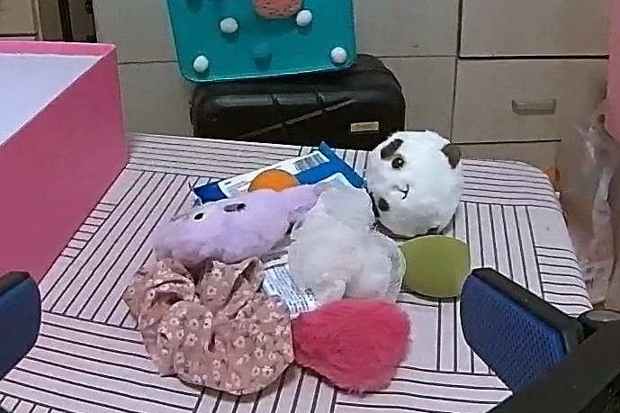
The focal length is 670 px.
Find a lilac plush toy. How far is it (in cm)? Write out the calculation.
Location: (232, 228)
Edges: (152, 241), (304, 217)
Apparent size = √((304 - 152)² + (241 - 217)²) = 154 px
Actual size ≈ 9.4 cm
Depth = focal length · actual size / apparent size = 670 · 9.4 / 154 = 40.9 cm
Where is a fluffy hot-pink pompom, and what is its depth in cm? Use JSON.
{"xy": [354, 345], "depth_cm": 33.0}
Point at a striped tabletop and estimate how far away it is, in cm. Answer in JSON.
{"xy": [492, 223], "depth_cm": 47.6}
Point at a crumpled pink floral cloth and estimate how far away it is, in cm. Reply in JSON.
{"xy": [210, 327], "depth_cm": 33.9}
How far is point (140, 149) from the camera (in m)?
0.607
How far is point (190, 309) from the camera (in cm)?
34.5
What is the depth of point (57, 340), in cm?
37.5
